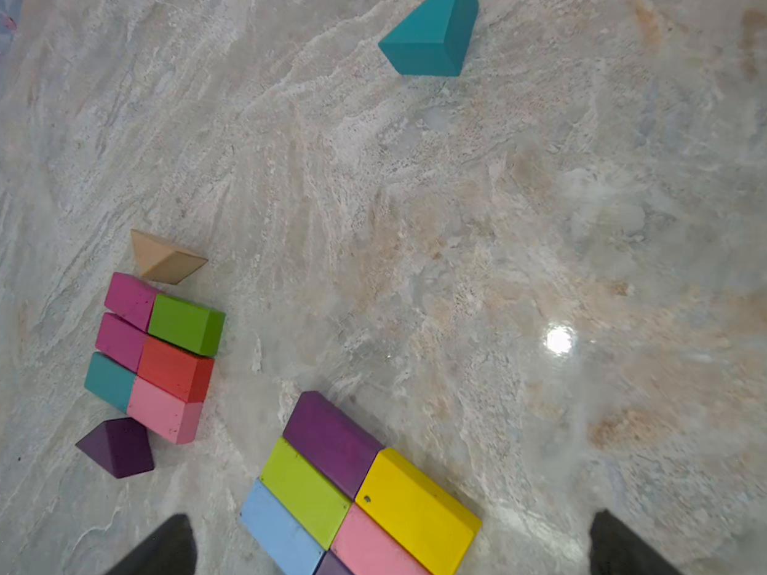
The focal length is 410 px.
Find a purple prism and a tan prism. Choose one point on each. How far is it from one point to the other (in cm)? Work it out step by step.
Purple prism: pixel (118, 449), depth ≈ 30.1 cm
Tan prism: pixel (167, 258), depth ≈ 29.8 cm
Gap in the image plane ≈ 13.5 cm
Depth gap = 30.1 − 29.8 = 0.3 cm
Straight-line distance = √(gap in the image plane² + depth gap²) = √(13.5² + 0.3²) = 13.5 cm
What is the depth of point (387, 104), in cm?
26.5
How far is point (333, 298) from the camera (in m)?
0.266
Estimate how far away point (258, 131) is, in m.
0.311
